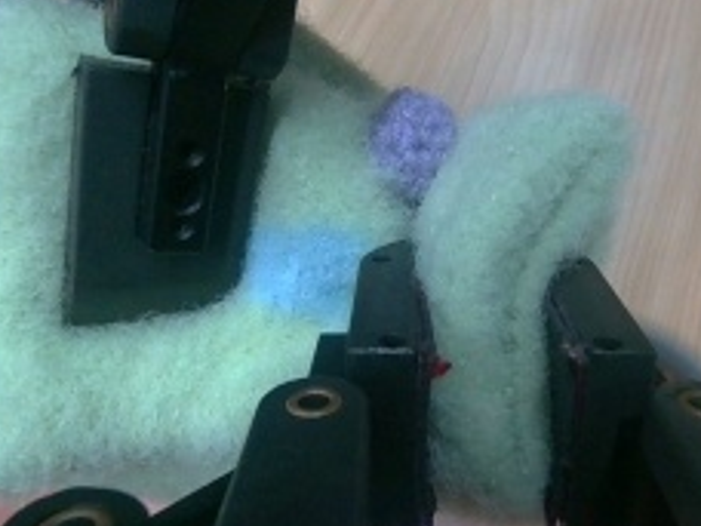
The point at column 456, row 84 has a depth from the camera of 284 mm.
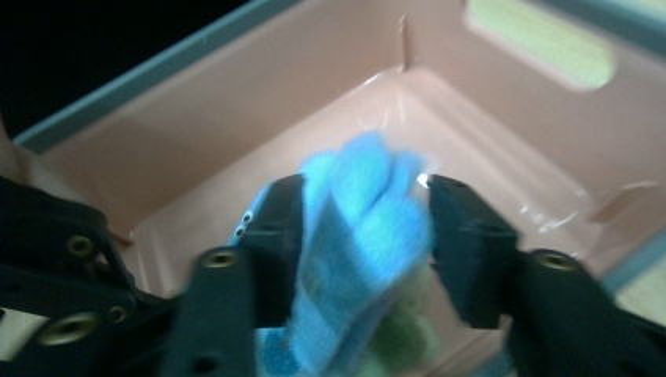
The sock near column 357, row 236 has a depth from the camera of 89 mm.
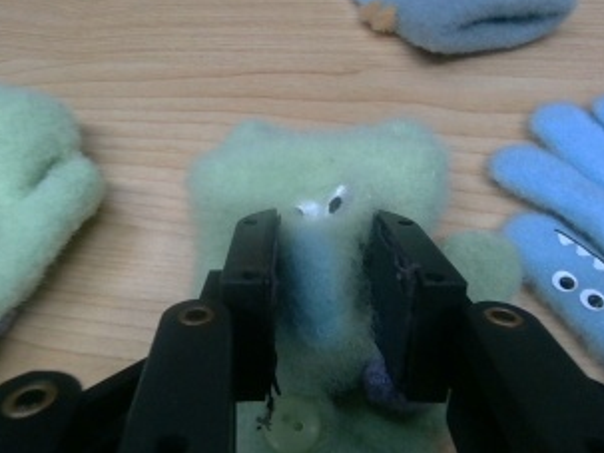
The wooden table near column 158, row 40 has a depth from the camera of 188 mm.
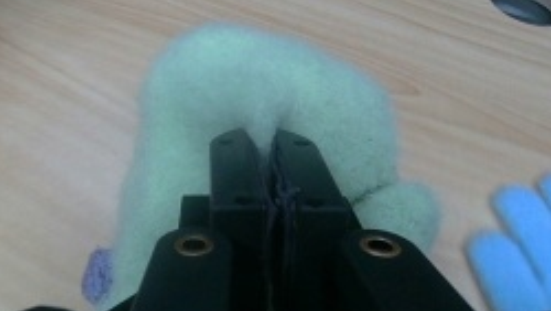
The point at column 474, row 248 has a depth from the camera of 203 mm.
